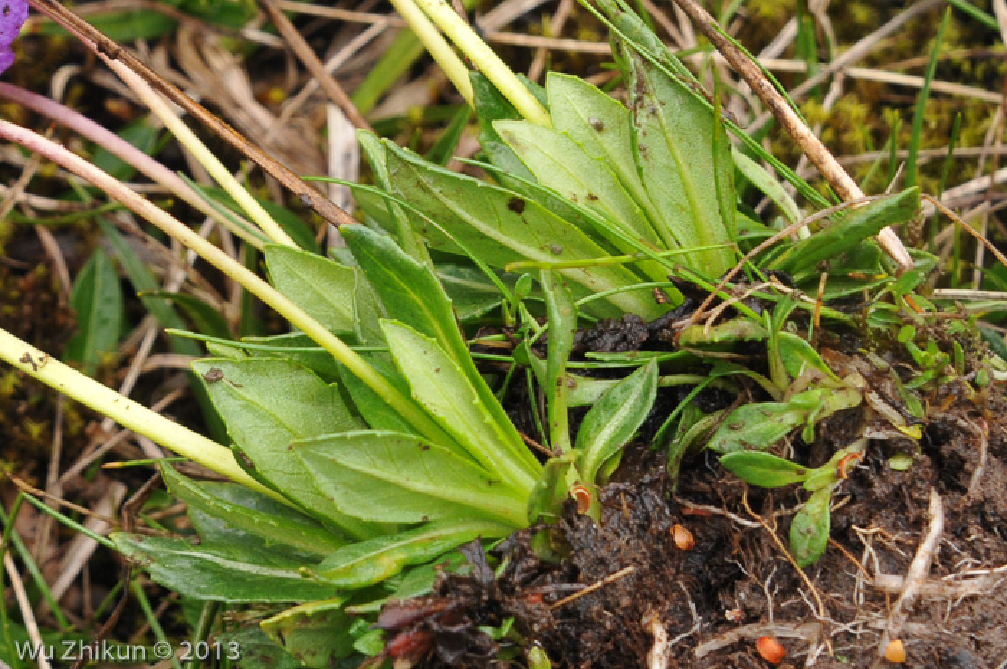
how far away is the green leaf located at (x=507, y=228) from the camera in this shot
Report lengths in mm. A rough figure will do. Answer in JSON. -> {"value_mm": 180}
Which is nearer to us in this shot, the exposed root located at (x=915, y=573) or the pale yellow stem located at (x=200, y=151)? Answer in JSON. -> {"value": "exposed root"}
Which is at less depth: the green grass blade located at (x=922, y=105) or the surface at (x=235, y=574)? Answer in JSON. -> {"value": "surface at (x=235, y=574)"}
